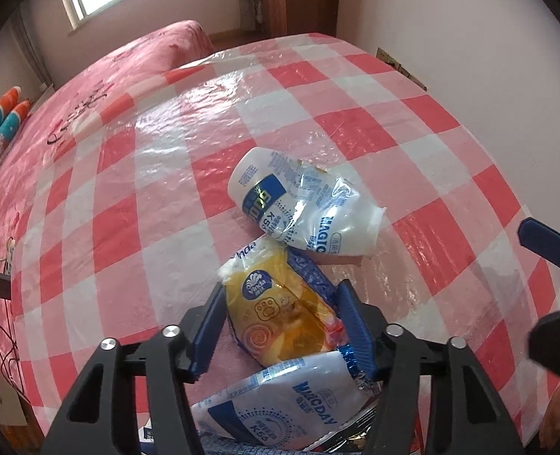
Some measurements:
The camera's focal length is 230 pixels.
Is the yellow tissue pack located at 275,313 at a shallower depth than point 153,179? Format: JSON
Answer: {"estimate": true}
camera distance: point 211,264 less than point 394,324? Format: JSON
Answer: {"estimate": false}
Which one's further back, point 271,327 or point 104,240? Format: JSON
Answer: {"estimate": "point 104,240"}
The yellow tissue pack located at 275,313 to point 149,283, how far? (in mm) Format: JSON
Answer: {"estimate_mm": 90}
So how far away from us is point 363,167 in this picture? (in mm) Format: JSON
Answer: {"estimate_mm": 160}
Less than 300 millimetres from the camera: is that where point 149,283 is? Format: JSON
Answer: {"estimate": true}
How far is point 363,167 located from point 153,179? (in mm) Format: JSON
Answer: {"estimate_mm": 169}
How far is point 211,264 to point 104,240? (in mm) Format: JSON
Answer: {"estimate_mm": 105}
